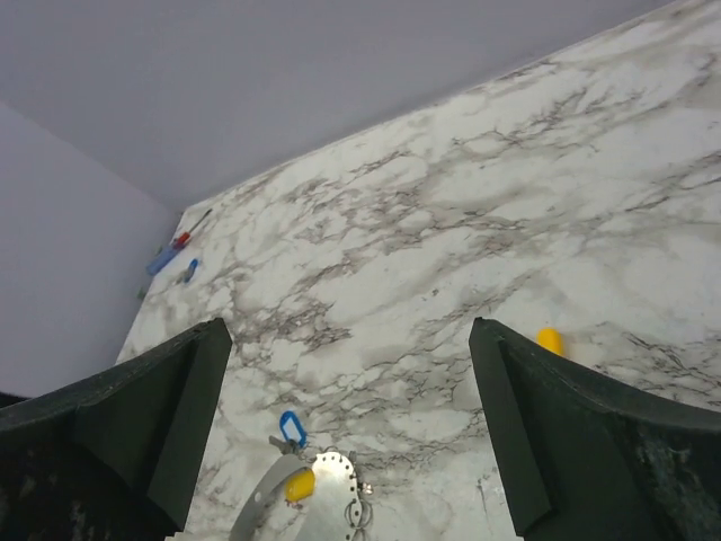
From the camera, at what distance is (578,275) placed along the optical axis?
355mm

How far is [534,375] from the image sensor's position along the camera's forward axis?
9.4cm

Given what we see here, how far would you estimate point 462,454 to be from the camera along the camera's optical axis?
34.1cm

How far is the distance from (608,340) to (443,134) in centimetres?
32.8

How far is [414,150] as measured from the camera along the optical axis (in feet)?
1.86

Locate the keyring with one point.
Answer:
(261, 502)

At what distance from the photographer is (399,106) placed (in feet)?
2.04

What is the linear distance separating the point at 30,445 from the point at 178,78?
2.330ft

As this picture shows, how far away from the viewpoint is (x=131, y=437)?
0.09 metres

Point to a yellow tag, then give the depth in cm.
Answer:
[300,485], 41.2 cm

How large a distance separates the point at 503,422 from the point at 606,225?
1.000ft

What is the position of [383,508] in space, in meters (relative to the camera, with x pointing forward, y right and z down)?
(0.358, 0.016, 0.192)

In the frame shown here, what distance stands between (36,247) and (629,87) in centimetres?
91.7

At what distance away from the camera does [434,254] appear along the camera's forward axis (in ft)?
1.51

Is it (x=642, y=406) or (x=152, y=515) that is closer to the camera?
(x=642, y=406)

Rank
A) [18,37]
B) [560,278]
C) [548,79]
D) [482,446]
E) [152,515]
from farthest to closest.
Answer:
[18,37]
[548,79]
[560,278]
[482,446]
[152,515]

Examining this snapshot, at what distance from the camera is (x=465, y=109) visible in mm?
544

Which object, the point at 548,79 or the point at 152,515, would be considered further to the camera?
the point at 548,79

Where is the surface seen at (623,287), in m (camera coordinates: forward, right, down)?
(0.330, 0.195, 0.011)

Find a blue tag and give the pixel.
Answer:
[292,428]
